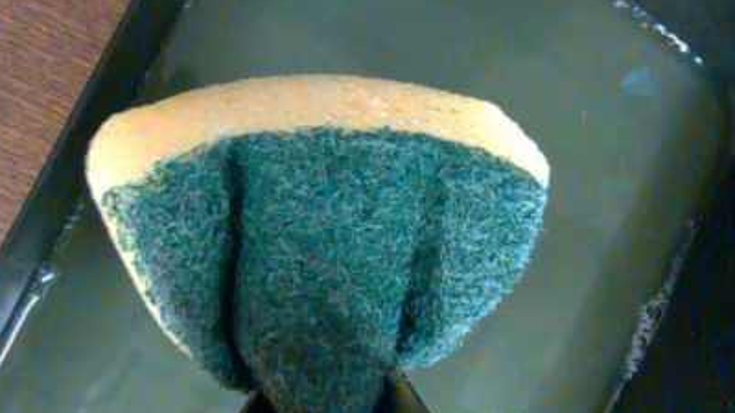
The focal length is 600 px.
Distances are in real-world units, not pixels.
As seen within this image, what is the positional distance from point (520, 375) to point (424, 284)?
0.125m

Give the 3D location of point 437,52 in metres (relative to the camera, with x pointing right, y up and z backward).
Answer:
(0.019, 0.042, -0.164)

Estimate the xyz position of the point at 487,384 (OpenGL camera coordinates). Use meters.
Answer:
(0.036, -0.054, -0.187)

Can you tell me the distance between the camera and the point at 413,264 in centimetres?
7.8

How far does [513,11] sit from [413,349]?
11.9cm

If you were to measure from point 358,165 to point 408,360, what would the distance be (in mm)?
33

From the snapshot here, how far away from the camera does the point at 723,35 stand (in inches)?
7.06

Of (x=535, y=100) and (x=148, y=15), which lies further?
(x=535, y=100)

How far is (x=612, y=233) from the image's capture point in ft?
0.640

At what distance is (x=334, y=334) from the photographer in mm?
76

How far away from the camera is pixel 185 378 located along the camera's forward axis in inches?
6.00

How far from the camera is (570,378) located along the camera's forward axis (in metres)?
0.198

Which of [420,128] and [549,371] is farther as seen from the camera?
[549,371]

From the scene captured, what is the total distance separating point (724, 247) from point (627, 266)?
0.030 metres

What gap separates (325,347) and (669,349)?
0.159 meters

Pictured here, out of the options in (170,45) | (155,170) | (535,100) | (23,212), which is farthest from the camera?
(535,100)

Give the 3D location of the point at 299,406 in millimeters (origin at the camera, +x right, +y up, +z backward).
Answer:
(-9, -25, -77)

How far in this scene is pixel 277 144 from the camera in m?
0.067

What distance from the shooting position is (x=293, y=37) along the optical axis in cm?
14.9

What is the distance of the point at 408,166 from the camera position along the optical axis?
71mm

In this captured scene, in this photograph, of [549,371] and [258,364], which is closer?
[258,364]

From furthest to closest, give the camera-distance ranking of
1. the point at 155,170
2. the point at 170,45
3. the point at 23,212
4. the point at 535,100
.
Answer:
1. the point at 535,100
2. the point at 170,45
3. the point at 23,212
4. the point at 155,170
